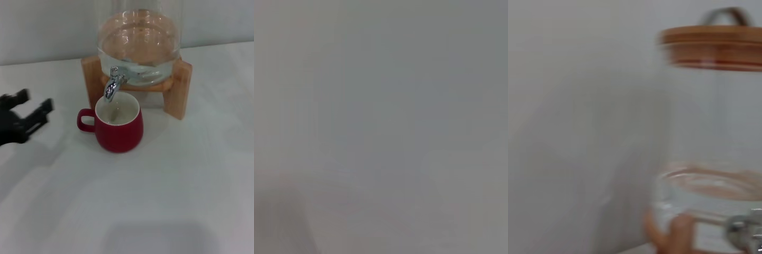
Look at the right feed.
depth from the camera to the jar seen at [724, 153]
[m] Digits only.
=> 0.348
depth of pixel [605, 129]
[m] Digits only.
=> 0.438
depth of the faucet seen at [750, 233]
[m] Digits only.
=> 0.285
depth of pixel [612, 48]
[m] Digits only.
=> 0.420
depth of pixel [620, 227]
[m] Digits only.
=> 0.492
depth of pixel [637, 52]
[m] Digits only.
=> 0.446
